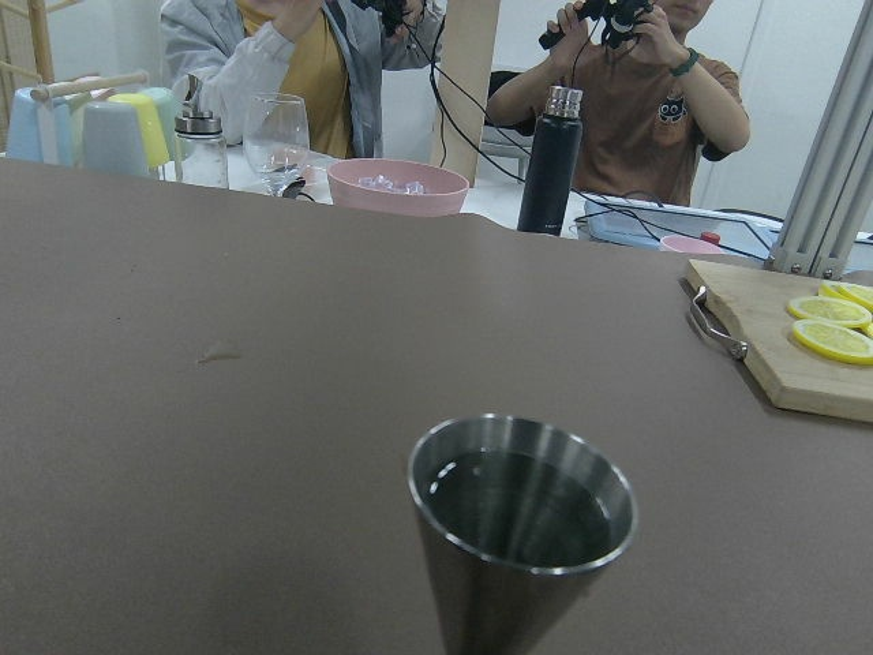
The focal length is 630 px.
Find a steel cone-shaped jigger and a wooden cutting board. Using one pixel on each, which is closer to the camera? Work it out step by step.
Steel cone-shaped jigger: at (525, 512), depth ~ 15.0 cm
Wooden cutting board: at (746, 299), depth ~ 52.7 cm
Comparison: 15.0 < 52.7
Closer: steel cone-shaped jigger
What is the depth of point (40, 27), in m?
0.992
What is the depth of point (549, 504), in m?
0.147
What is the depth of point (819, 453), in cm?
36.5
